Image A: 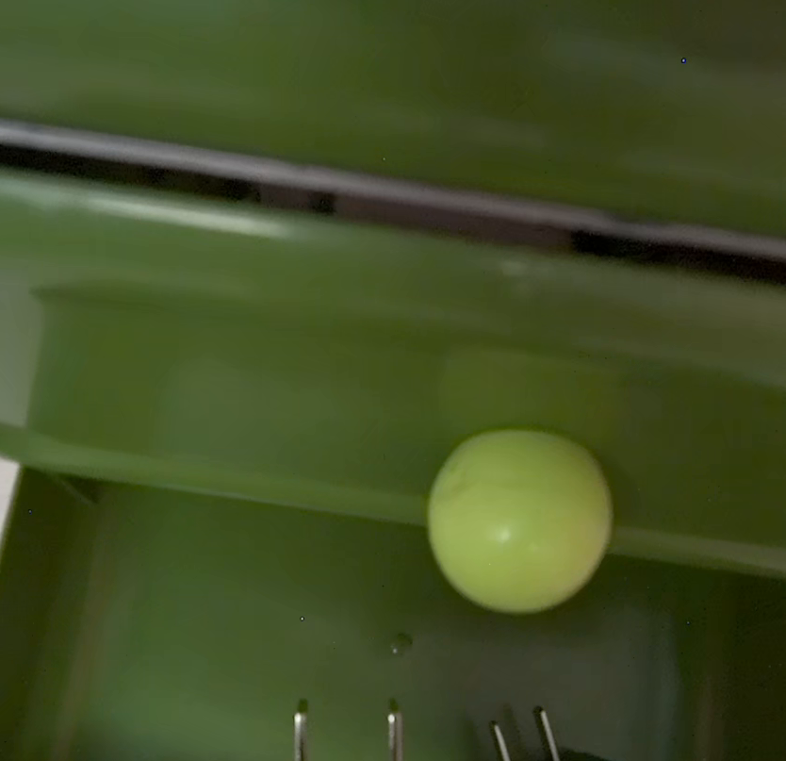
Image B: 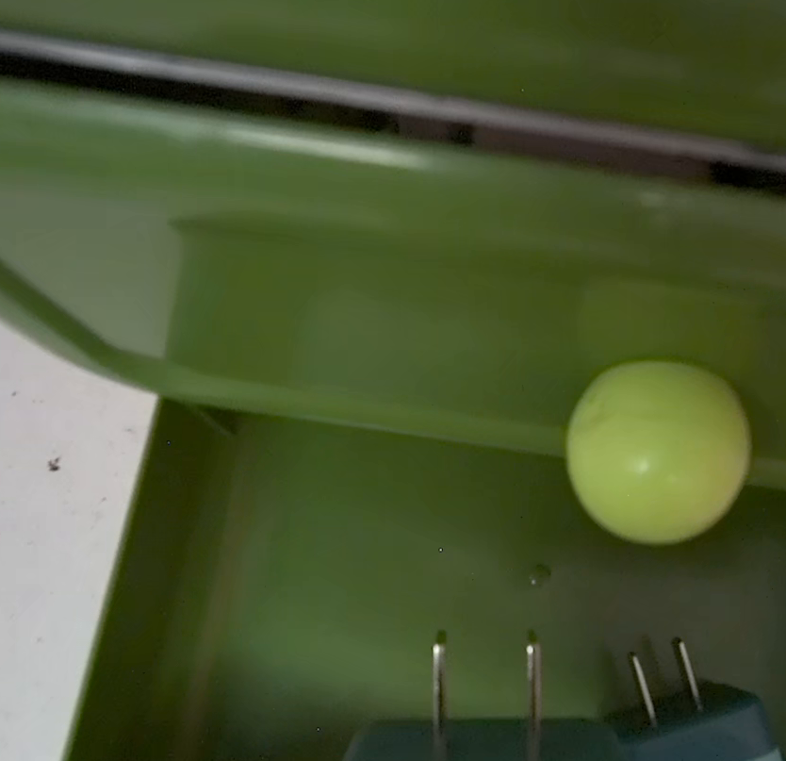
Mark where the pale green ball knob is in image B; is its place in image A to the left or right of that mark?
left
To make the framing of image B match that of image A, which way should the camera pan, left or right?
right
